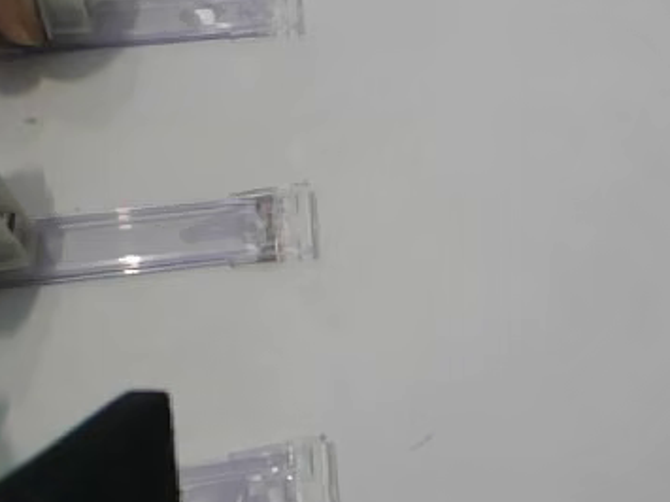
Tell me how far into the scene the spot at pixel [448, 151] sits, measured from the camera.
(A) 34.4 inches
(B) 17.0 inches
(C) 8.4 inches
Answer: B
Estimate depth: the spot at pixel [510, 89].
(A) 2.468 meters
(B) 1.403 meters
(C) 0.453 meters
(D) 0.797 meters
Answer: C
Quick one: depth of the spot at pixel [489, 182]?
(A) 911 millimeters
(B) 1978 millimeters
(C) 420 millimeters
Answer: C
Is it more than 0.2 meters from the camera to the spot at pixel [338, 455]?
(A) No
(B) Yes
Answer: B
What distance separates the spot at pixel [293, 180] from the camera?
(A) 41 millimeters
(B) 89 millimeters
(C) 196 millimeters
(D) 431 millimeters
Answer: D
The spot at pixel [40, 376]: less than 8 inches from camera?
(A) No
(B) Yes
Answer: A
